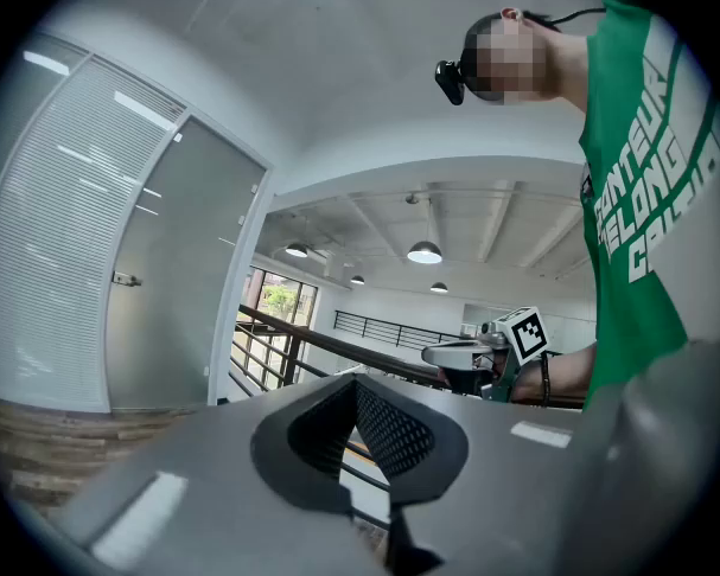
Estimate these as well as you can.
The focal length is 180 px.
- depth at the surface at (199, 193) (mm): 960
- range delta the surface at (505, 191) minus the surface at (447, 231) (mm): -1893
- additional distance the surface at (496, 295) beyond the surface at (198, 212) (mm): 3919
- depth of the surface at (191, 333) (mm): 1047
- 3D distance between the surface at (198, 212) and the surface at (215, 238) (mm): 239
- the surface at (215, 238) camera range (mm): 1141
